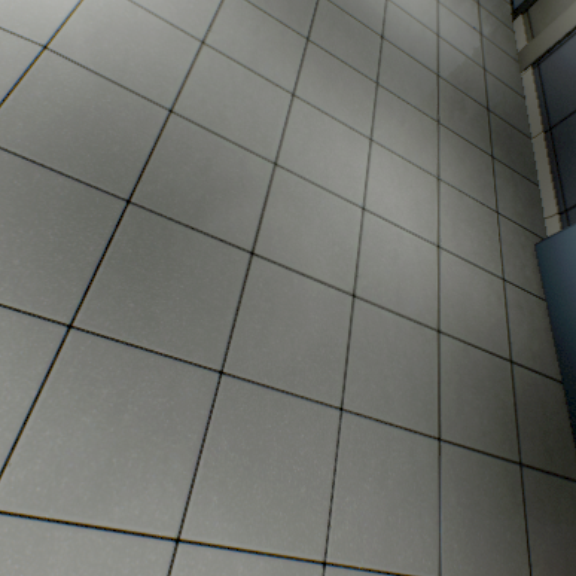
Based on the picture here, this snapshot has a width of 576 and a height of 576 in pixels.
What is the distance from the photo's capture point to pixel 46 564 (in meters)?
1.33

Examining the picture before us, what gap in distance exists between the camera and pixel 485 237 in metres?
2.75

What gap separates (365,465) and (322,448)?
0.20 m

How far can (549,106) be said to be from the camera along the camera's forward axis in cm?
350

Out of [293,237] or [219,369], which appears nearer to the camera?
[219,369]

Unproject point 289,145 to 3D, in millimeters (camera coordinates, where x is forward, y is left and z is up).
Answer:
(2271, -16, 702)

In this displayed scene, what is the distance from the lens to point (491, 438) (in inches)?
86.1

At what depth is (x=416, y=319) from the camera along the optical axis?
7.35 ft

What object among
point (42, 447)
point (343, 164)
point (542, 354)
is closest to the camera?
point (42, 447)

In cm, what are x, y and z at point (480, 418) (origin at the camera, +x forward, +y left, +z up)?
(220, -90, -60)

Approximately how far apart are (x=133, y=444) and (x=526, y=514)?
1716 mm

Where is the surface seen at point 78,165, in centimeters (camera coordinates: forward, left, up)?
(175, 74, 44)

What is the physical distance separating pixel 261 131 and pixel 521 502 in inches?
81.2

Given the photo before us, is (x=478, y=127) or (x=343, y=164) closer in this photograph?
(x=343, y=164)

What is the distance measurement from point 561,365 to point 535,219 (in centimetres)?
107

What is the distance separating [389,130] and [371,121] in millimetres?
130

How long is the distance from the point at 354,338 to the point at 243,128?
1080 mm

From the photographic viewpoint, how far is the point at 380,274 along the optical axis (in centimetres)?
224

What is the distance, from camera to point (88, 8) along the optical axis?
2.02 metres

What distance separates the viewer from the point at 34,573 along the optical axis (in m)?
1.32

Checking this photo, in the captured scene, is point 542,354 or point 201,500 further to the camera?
point 542,354

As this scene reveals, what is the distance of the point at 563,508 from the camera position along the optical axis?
223 cm

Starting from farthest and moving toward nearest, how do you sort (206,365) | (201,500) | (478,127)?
(478,127), (206,365), (201,500)
